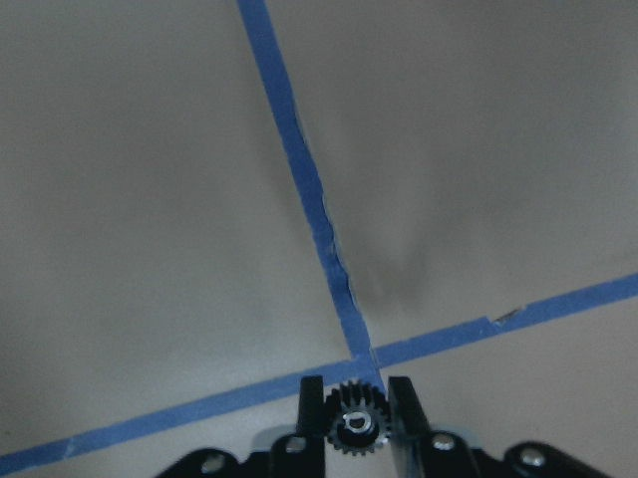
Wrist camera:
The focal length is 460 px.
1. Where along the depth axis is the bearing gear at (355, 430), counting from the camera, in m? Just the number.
0.140
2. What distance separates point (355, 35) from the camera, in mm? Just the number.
173
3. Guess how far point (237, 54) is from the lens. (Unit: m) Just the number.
0.175
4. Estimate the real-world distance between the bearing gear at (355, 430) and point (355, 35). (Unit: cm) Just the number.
13.8
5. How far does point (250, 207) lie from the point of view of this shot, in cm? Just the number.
18.6
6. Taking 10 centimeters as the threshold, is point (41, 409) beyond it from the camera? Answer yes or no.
yes
